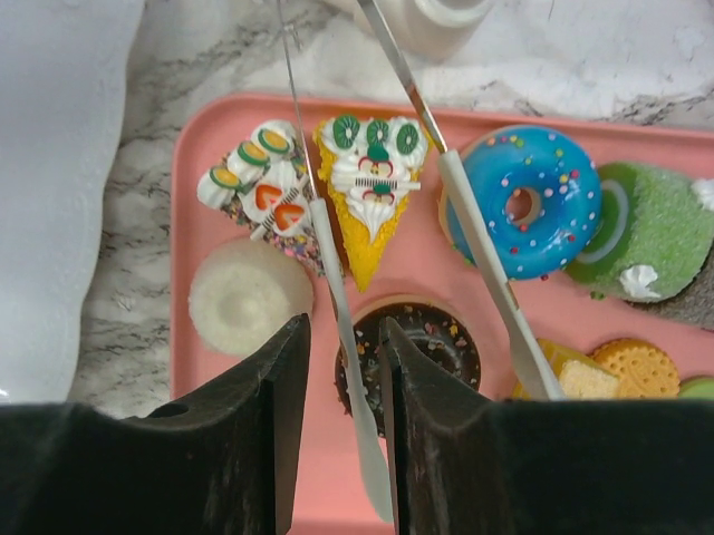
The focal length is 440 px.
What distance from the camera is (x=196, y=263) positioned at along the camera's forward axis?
20.8 cm

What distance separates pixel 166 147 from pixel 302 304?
0.098 meters

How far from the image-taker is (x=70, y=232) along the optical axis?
0.648ft

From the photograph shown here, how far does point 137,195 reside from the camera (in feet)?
0.680

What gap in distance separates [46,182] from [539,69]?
23.7 centimetres

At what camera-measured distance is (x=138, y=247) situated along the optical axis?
211mm

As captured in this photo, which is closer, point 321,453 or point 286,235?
point 286,235

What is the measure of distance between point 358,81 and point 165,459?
19.1 cm

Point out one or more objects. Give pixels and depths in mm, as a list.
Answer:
- yellow cake slice (368,190): 170 mm
- blue doughnut (558,223): 186 mm
- chocolate doughnut (446,340): 194 mm
- pink tray (418,262): 213 mm

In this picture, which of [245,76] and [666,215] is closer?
[666,215]

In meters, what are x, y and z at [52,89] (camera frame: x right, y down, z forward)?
(-0.140, -0.083, 0.197)

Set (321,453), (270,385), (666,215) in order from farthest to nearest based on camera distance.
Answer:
(321,453) > (666,215) > (270,385)

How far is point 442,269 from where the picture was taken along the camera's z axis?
0.214 meters

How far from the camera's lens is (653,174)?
174 millimetres

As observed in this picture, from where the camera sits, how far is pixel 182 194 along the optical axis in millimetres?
198

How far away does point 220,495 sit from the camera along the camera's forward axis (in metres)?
0.062

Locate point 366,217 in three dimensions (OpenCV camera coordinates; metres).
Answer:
(0.002, -0.021, 0.175)

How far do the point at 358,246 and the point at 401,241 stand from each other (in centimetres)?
3.7
